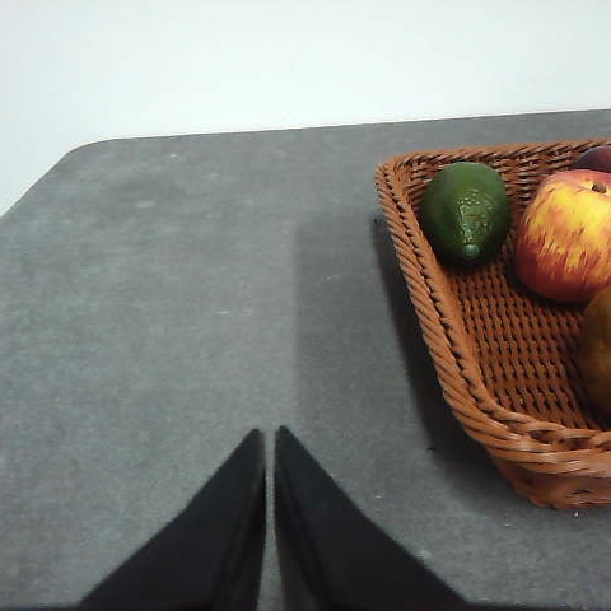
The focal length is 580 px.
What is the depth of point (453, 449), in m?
0.266
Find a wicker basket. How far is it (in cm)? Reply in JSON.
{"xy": [499, 343], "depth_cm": 31.3}
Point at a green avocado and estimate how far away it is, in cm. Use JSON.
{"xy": [466, 203], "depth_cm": 35.3}
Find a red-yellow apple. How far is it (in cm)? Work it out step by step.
Position in the image: (589, 223)
Endpoints: (570, 302), (602, 172)
Apparent size = sqrt((602 - 570)^2 + (302 - 172)^2) = 134 px
True size ≈ 7.4 cm
Distance from the camera = focal length * true size / apparent size = 580 * 7.4 / 134 = 32.0 cm
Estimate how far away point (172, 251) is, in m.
0.455
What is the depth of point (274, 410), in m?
0.296
